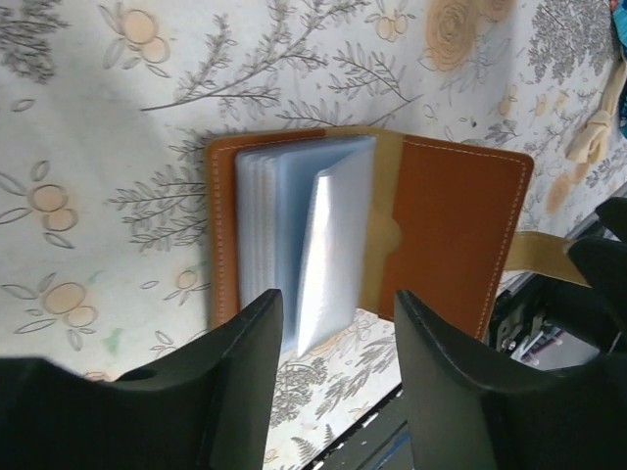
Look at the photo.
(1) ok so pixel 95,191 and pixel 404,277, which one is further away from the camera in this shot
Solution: pixel 404,277
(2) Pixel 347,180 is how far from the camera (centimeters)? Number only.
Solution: 17.9
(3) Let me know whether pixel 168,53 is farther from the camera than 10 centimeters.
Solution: yes
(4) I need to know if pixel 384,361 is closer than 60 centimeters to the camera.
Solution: yes
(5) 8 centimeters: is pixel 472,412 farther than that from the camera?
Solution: no
